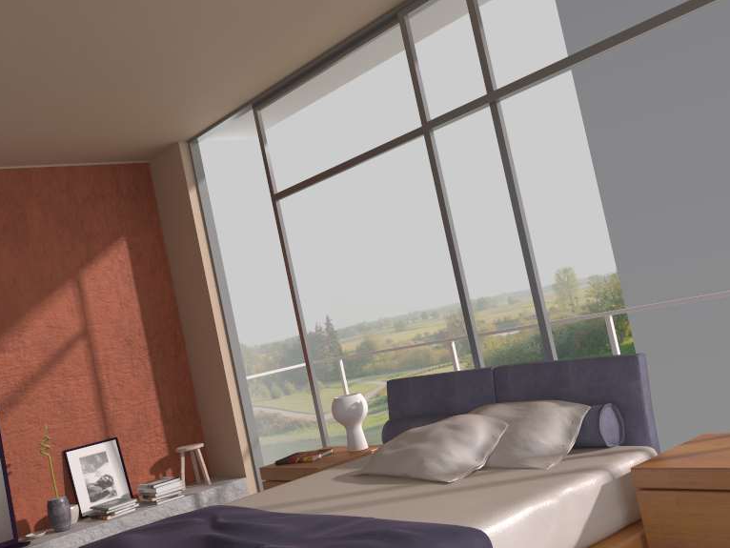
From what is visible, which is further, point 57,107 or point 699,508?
point 57,107

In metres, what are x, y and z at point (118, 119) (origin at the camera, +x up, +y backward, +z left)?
(1.14, -6.15, 1.81)

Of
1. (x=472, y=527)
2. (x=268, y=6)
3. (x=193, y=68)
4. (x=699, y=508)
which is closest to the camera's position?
(x=472, y=527)

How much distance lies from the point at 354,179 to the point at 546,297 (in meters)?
6.35

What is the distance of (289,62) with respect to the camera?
575cm

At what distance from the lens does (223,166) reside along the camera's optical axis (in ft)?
79.3

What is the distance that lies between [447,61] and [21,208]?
760 inches

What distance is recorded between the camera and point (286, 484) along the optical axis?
4.44 metres

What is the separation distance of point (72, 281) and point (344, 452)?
9.94 feet

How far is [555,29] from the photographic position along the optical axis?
24.6 m

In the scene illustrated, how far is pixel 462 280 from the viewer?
5.06m

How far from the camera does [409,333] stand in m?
24.0

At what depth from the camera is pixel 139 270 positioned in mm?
7300

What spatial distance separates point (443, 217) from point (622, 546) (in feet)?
7.78

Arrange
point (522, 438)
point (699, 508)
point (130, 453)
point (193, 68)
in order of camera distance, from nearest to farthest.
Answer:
point (699, 508) → point (522, 438) → point (193, 68) → point (130, 453)

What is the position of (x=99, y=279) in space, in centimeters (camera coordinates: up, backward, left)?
(-5, -705, 225)

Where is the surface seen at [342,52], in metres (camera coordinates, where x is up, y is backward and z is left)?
(1.47, -5.66, 0.15)

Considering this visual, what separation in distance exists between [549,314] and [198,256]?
18.3 meters

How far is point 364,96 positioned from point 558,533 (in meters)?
22.1

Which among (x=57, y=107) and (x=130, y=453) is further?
(x=130, y=453)

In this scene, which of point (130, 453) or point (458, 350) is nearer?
point (130, 453)

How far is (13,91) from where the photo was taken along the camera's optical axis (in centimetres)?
512

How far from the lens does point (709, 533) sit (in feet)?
10.1
